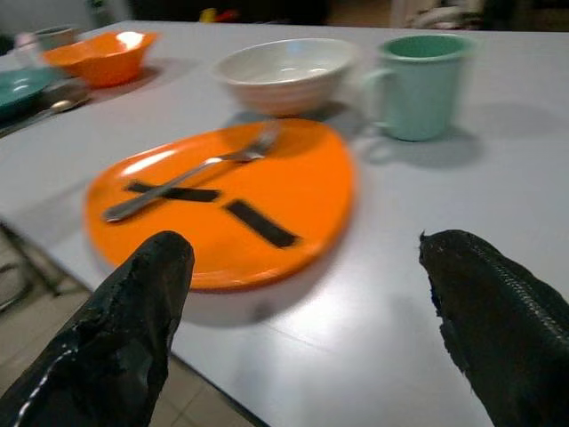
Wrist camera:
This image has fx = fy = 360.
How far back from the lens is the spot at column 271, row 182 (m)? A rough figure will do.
approximately 0.31 metres
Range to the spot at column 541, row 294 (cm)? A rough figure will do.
approximately 7 centimetres
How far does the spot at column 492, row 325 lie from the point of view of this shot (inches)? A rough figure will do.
approximately 3 inches
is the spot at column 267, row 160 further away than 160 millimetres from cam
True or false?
true
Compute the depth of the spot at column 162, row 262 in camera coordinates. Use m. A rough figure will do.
approximately 0.08 metres
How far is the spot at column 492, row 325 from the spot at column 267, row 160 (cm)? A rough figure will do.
approximately 28 centimetres
